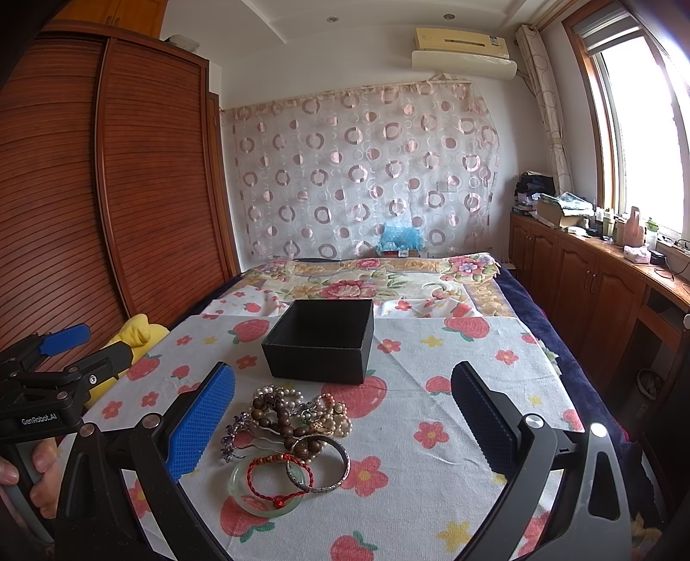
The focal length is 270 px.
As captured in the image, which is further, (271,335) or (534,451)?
(271,335)

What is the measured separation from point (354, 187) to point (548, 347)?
1815mm

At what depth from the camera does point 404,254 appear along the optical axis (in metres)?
1.971

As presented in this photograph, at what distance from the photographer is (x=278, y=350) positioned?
1.038 ft

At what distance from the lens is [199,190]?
117.7 cm

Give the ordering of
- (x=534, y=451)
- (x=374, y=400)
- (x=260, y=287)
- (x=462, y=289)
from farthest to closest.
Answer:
(x=260, y=287), (x=462, y=289), (x=374, y=400), (x=534, y=451)

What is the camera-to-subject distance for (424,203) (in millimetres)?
2015

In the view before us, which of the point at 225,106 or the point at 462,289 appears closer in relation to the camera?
the point at 462,289

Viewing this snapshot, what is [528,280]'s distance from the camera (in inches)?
65.80

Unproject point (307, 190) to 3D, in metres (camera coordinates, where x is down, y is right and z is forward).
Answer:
(-0.842, -0.308, 2.108)

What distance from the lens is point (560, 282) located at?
48.70 inches

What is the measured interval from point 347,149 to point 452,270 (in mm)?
1305

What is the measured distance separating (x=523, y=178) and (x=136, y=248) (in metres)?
2.506

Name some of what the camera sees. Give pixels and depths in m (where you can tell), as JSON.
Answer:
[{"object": "red cord bracelet", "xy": [275, 478]}, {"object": "brown slatted wardrobe", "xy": [107, 194]}, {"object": "silver bangle", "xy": [321, 467]}, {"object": "pale green bangle", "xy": [264, 504]}, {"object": "white cloth", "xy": [409, 403], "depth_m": 0.278}, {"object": "open black box", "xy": [321, 340], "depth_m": 0.407}]

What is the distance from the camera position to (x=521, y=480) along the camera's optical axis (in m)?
0.039

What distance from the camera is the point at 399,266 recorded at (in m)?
1.435

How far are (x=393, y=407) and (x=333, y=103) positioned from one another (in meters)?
2.237

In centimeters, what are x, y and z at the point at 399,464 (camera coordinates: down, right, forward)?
(16.3, 5.2, 20.7)
